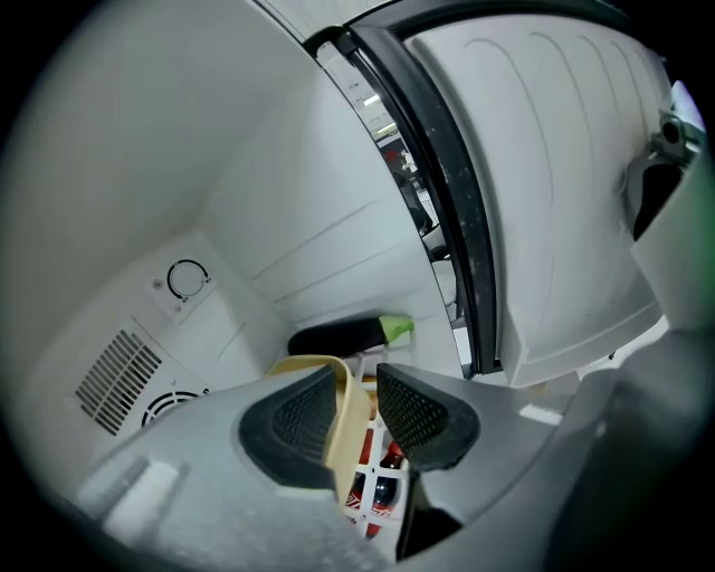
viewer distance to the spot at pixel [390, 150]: 95 millimetres.
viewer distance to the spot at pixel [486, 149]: 76 millimetres.
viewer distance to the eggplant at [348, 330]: 178 millimetres.
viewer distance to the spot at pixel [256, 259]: 170 millimetres.
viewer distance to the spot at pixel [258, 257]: 167 millimetres.
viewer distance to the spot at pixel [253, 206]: 132 millimetres.
